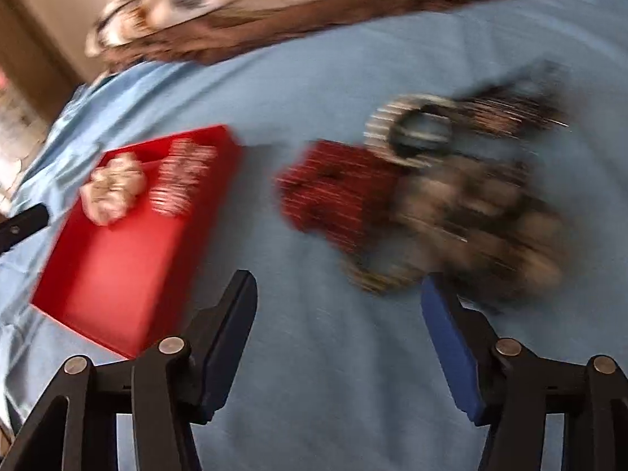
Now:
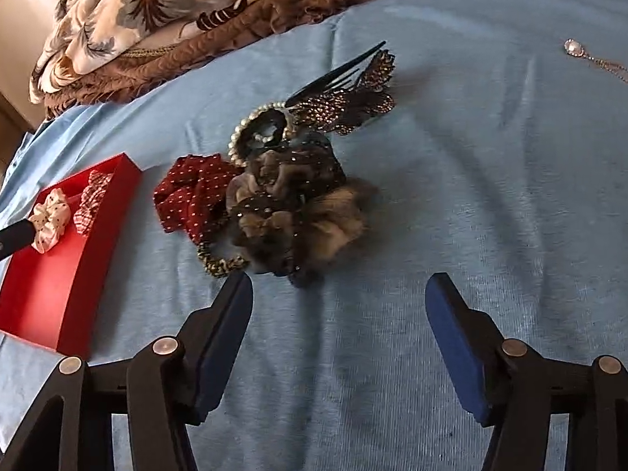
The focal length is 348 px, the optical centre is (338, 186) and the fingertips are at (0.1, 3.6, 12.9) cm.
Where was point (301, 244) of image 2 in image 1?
[501, 270]
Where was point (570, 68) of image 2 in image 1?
out of view
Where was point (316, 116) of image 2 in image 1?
[491, 123]
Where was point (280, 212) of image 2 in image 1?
[484, 232]
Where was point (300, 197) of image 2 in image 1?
[508, 220]
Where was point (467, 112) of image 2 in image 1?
[627, 145]
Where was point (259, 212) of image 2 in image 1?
[459, 229]
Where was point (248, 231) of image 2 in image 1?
[450, 250]
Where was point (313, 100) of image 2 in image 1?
[490, 104]
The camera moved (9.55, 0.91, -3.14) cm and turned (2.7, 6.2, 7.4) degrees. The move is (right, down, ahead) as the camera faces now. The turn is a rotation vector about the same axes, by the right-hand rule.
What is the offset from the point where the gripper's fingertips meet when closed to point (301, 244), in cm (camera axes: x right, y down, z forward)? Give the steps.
Match in image 1: (501, 270)
Lens distortion: too large to triangulate
Estimated depth ≈ 19.8 cm
Right of the camera = (x − centre x) × depth / focal length = (301 − 338) × 19.8 / 348 = -2.1 cm
Down from the camera = (y − centre y) × depth / focal length = (244 − 186) × 19.8 / 348 = 3.3 cm
From the fingertips = (right, down, depth) − fingertips = (-2.1, 3.3, 19.8) − (0.1, 3.6, 12.9) = (-2.2, -0.3, 6.9) cm
Is that point where the fingertips would close? no
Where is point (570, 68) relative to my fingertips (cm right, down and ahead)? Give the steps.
Match in image 1: out of view, so can't triangulate
Estimated depth ≈ 23.7 cm
Right of the camera ≈ 20.0 cm
Down from the camera ≈ -10.2 cm
From the fingertips = (right, down, depth) − fingertips = (20.0, -10.2, 23.7) − (0.1, 3.6, 12.9) = (19.9, -13.8, 10.8) cm
Is that point where the fingertips would close? no
